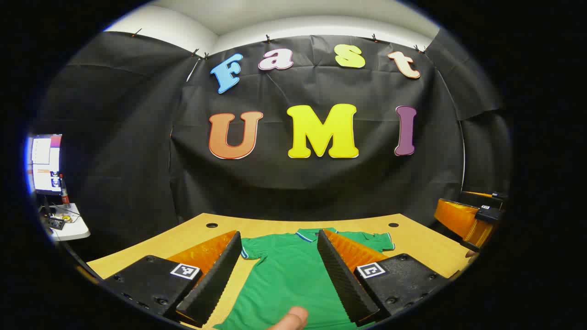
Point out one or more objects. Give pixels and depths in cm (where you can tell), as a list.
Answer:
- wooden desk [183,238]: 39.7 cm
- green shirt [293,279]

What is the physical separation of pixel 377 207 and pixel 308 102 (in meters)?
0.71

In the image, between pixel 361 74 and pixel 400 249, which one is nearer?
pixel 400 249

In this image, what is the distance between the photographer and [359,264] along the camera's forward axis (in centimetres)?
7.4

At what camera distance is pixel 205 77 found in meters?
0.73

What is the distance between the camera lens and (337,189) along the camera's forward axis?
67.2 centimetres

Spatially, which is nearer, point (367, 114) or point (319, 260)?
point (319, 260)

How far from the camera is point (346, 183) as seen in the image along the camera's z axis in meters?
0.66

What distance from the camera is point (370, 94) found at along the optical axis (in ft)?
2.00

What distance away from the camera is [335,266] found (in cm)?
8.1

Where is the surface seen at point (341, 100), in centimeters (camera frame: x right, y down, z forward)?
(24.5, -37.6, 63.1)

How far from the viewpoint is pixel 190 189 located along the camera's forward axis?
77.8cm

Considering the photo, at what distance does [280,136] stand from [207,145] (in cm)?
43.3

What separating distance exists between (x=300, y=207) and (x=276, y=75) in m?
0.84

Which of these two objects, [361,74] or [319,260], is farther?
[361,74]

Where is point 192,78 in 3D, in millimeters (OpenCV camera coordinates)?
(-741, -748, 701)

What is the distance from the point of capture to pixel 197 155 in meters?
0.74

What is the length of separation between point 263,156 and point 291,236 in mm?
442
